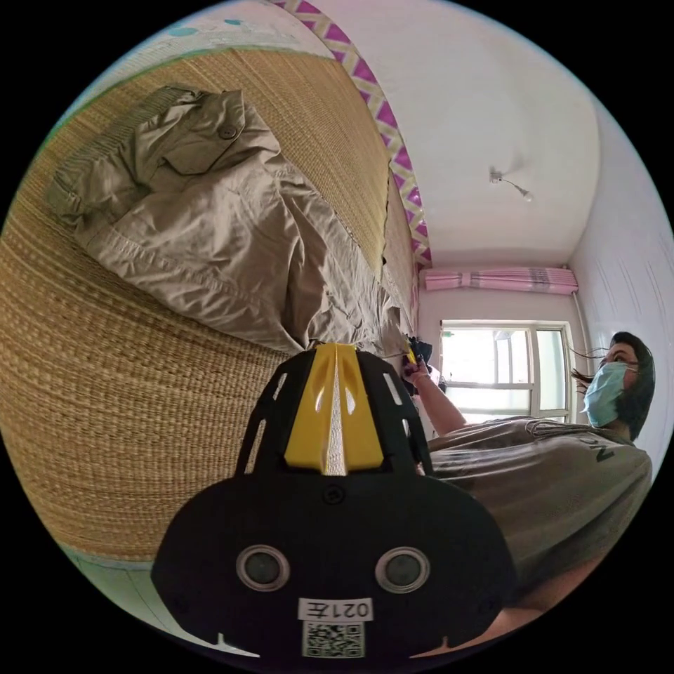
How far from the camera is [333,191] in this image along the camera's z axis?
0.467 meters

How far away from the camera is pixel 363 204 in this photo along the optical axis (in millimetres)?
673

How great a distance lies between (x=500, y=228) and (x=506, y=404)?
6.451 ft

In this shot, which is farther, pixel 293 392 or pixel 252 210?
pixel 252 210

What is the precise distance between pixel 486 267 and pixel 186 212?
3.024m

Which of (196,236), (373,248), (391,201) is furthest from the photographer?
(391,201)

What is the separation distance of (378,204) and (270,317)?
37.92 inches

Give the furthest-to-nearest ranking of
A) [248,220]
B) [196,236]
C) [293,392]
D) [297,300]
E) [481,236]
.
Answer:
[481,236]
[297,300]
[248,220]
[196,236]
[293,392]

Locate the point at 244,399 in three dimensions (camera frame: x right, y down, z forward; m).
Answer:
(-0.136, 0.080, 0.259)

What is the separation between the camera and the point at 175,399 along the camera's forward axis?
172mm

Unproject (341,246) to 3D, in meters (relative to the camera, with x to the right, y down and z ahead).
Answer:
(0.005, -0.256, 0.489)

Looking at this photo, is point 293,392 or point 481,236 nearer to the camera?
point 293,392

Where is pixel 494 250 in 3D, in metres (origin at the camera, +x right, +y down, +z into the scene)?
(1.891, -1.143, 1.826)

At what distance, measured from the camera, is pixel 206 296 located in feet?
0.569

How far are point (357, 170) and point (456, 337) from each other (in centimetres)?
232.6

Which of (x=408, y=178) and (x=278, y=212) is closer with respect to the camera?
(x=278, y=212)

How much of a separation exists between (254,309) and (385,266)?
85.8 cm

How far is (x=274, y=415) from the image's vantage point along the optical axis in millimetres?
75

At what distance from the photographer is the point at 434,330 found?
2.371 metres

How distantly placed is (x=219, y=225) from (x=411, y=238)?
247.1 cm

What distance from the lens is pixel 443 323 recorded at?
2378mm

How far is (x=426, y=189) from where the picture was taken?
4.713ft

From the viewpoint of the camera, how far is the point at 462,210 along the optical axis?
5.015 feet
